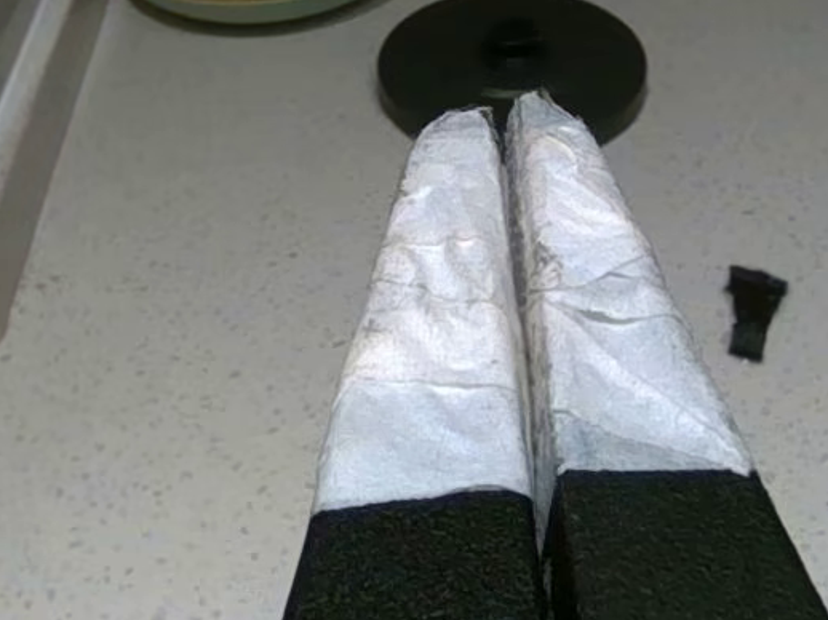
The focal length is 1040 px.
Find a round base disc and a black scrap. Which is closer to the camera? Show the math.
Round base disc: pixel (493, 43), depth ≈ 55.1 cm
Black scrap: pixel (756, 288), depth ≈ 44.5 cm
Comparison: 44.5 < 55.1
Closer: black scrap
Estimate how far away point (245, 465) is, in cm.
39.1
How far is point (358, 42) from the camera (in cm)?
60.4
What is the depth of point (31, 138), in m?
0.498
